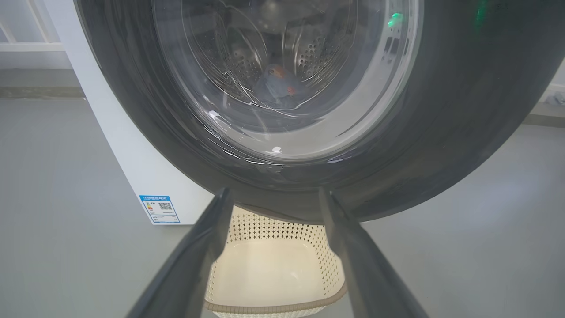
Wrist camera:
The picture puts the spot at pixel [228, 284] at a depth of 0.456 m.
